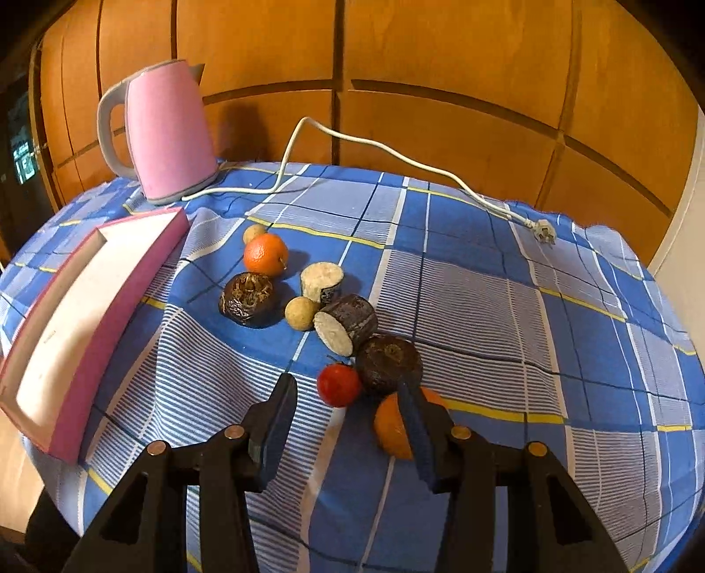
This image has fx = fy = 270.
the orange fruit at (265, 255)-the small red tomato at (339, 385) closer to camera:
the small red tomato
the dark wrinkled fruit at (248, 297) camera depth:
19cm
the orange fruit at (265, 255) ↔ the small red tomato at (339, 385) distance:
12cm
